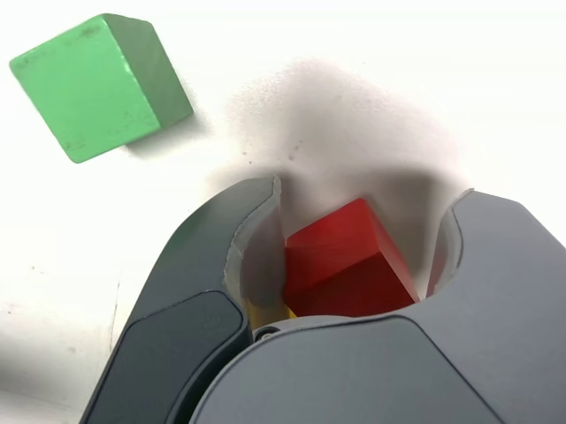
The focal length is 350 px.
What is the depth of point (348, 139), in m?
0.159
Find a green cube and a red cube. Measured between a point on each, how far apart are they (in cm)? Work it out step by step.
Green cube: pixel (103, 86), depth ≈ 11.7 cm
Red cube: pixel (340, 274), depth ≈ 12.3 cm
Gap across the image ≈ 10.5 cm
Depth gap = 12.3 − 11.7 = 0.6 cm
Distance = √(gap across the image² + depth gap²) = √(10.5² + 0.6²) = 10.5 cm
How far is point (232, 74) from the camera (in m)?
0.150
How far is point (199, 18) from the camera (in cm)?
14.2
